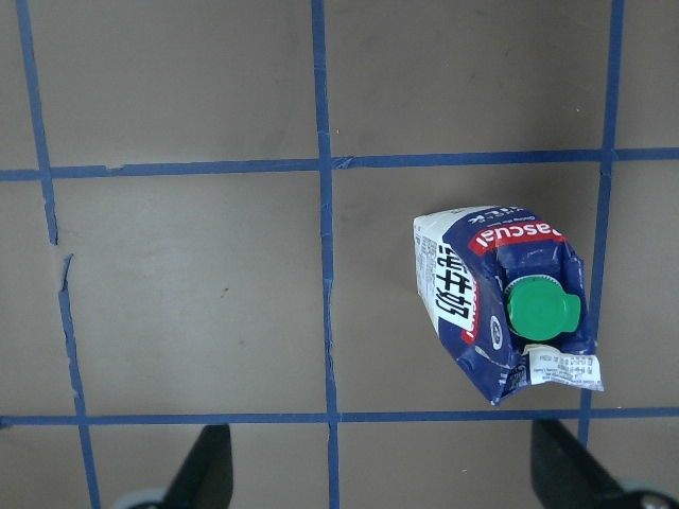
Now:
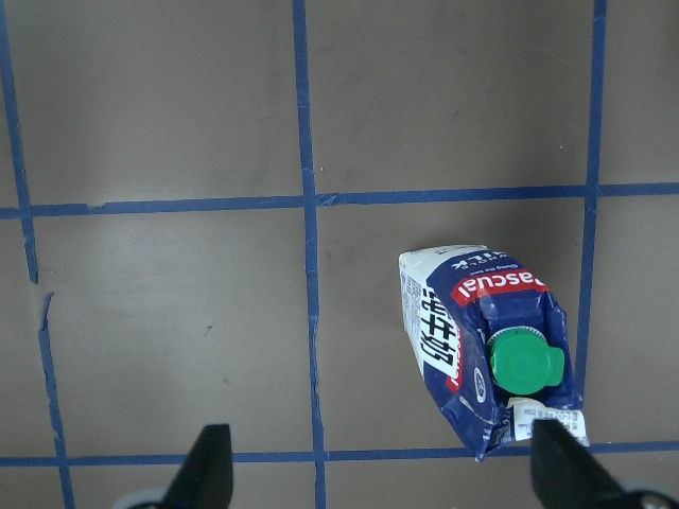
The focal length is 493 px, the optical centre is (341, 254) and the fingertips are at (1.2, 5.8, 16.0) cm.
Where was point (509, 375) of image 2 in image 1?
[525, 321]
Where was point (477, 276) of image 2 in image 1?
[495, 227]
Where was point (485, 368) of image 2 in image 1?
[502, 315]
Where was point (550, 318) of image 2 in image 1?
[566, 267]
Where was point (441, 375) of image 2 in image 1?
[457, 329]
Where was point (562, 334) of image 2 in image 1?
[579, 282]
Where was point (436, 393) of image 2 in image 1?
[451, 346]
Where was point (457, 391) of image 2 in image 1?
[473, 342]
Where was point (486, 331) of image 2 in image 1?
[503, 279]
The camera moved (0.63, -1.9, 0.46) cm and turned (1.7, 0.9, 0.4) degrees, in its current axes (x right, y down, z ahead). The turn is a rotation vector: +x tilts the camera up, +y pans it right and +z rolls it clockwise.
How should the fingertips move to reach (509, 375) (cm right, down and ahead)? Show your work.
Match in image 1: (525, 321)
Lens distortion: small
With the camera's turn undone = (525, 321) rotated by (-1.7, -0.9, -0.4) degrees = (518, 334)
Shift in y = 334 − 375 = -41 px
Pixels from centre = 334 − 254 = 80 px
Depth = (focal length × move down − pixels from centre × move ahead) / shift = (493 × (-1.9) − 80 × 0.46) / (-41) = (-936.7 − 36.8) / (-41) = -973.5 / (-41) = 23.7 cm
Right of the camera = (x − centre x) × depth / focal length = (509 − 341) × 23.7 / 493 = 8.1 cm
Down from the camera = (y − centre y) × depth / focal length = (375 − 254) × 23.7 / 493 = 5.8 cm
Offset = (right, down, depth) − fingertips = (8.1, 5.8, 23.7) − (1.2, 5.8, 16.0) = (6.9, 0.0, 7.7) cm
Between the fingers? no
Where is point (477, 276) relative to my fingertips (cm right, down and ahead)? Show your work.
Match in image 1: (495, 227)
Lens distortion: small
With the camera's turn undone = (495, 227) rotated by (-1.7, -0.9, -0.4) degrees = (486, 241)
Shift in y = 241 − 276 = -35 px
Pixels from centre = 241 − 254 = -13 px
Depth = (focal length × move down − pixels from centre × move ahead) / shift = (493 × (-1.9) − (-13) × 0.46) / (-35) = (-936.7 − (-5.98)) / (-35) = -930.72 / (-35) = 26.6 cm
Right of the camera = (x − centre x) × depth / focal length = (477 − 341) × 26.6 / 493 = 7.3 cm
Down from the camera = (y − centre y) × depth / focal length = (276 − 254) × 26.6 / 493 = 1.2 cm
Offset = (right, down, depth) − fingertips = (7.3, 1.2, 26.6) − (1.2, 5.8, 16.0) = (6.1, -4.6, 10.6) cm
Between the fingers? no
